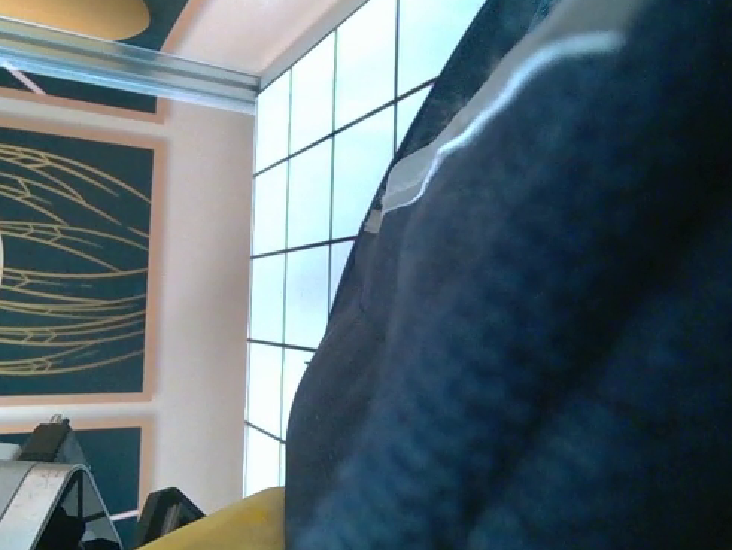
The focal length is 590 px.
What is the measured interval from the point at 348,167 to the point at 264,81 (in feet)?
0.84

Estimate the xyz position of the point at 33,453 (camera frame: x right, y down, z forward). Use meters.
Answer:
(-0.075, 0.041, 0.126)

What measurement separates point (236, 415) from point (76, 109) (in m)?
0.42

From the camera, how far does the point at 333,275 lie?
53.2 cm

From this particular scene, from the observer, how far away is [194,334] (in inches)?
28.83

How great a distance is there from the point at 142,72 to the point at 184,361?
0.35 m

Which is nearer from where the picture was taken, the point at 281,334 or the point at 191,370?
the point at 281,334

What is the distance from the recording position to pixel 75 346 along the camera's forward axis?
0.67m

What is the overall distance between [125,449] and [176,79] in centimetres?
45.7

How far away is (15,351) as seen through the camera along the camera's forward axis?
63.7cm

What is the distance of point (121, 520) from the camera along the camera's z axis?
68.9 centimetres

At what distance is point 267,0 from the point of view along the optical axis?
1.885ft

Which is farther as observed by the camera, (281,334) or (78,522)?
(281,334)

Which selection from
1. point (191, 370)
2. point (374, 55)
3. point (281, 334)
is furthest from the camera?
point (191, 370)

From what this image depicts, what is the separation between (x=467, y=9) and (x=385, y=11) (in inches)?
4.17

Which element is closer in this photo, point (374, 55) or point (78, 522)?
point (78, 522)

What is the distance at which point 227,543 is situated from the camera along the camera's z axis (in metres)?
0.07

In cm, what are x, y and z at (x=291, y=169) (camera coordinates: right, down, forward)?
(-7.9, -11.1, 62.2)

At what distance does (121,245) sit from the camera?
2.293ft

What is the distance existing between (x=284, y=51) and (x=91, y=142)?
9.98 inches

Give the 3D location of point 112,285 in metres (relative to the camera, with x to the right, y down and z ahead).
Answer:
(-0.307, 0.013, 0.692)

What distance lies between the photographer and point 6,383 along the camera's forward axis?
630 mm

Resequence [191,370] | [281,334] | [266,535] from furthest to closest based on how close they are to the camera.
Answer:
[191,370] → [281,334] → [266,535]
